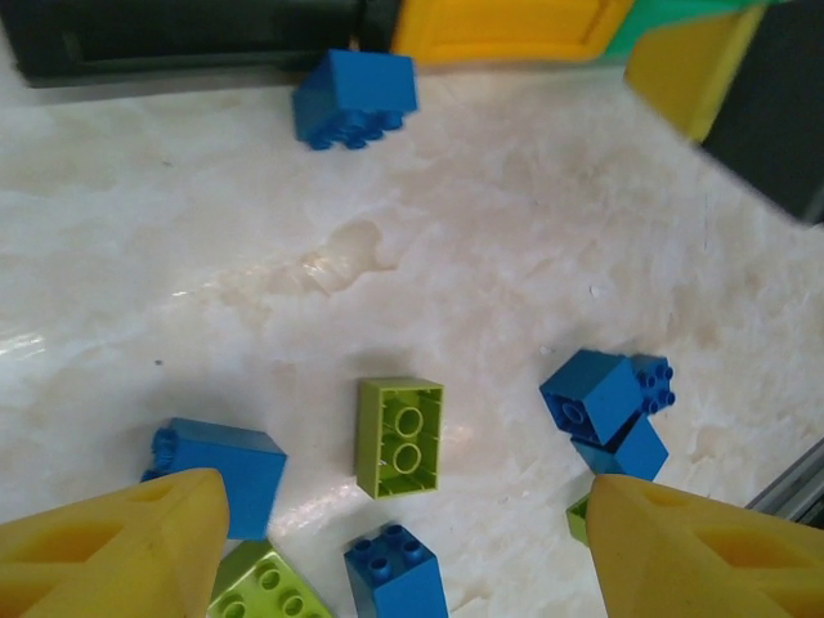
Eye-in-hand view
Which side of the blue brick @ (594, 393), left or right in the camera view, faces away from the lime brick @ (255, 582)?
=> Right.
If a sensor reports each object's distance from the lens in meters, which reading would be higher, the blue brick @ (594, 393) or the blue lego @ (358, 95)?
=> The blue brick.
If the camera swivels sideways, in which direction, left or right, does the lime brick @ (255, 582) get centred before it is lost?
=> Left.
Asked to hand over the right-hand one of the two as seen in the picture, which would you give, the blue lego @ (358, 95) or the blue brick @ (594, 393)?
=> The blue brick.
After applying np.flipud to the image, which would appear higher, the lime brick @ (255, 582) or the blue brick @ (594, 393)?
=> The lime brick.
